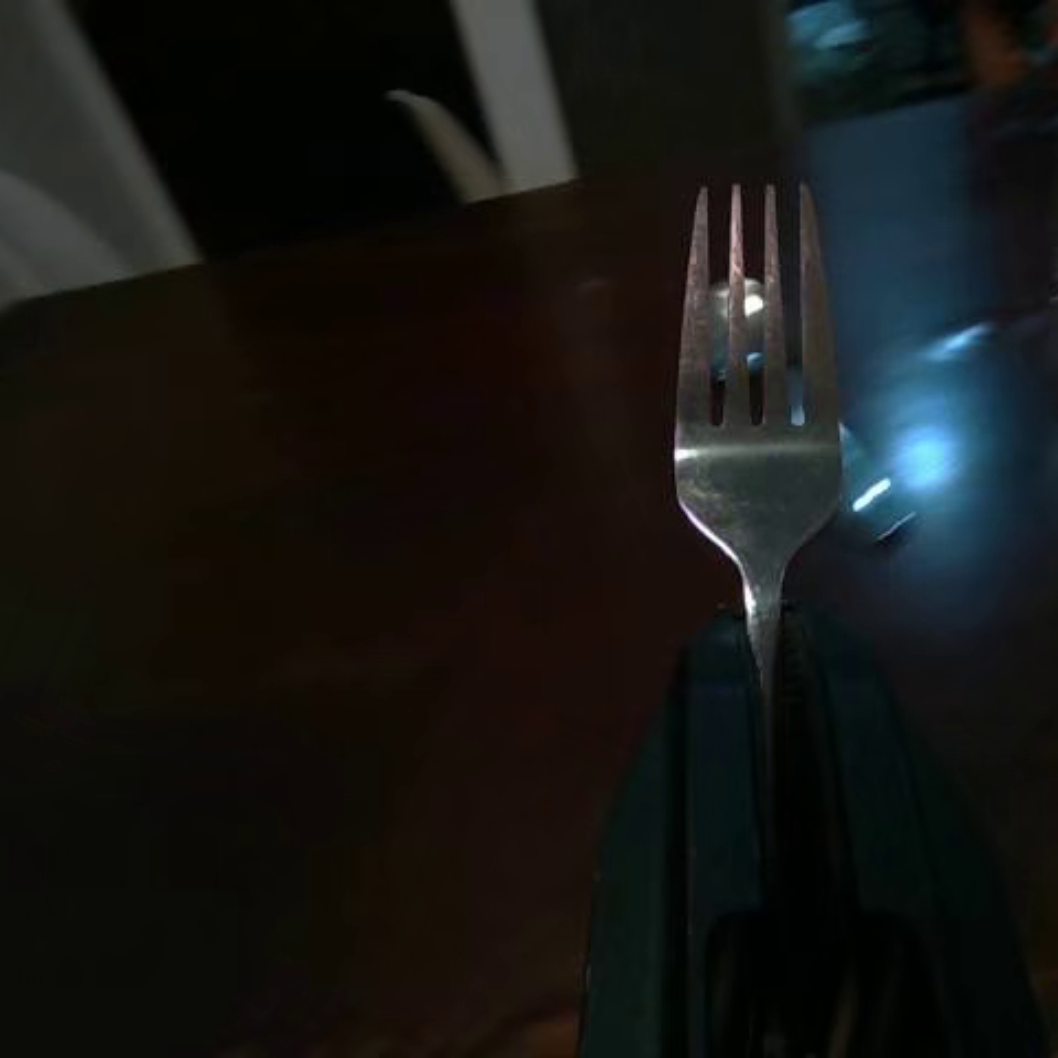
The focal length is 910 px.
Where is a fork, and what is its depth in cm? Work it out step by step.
Location: (757, 483)
Opposite edges: (675, 452), (838, 452)
Size in pixels = 838 − 675 = 163 px
Physical size ≈ 2.3 cm
Distance from the camera = focal length × physical size ÷ size in pixels = 910 × 2.3 ÷ 163 = 12.8 cm
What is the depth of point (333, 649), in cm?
30.6
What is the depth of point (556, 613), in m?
0.29
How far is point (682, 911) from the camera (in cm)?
7.0
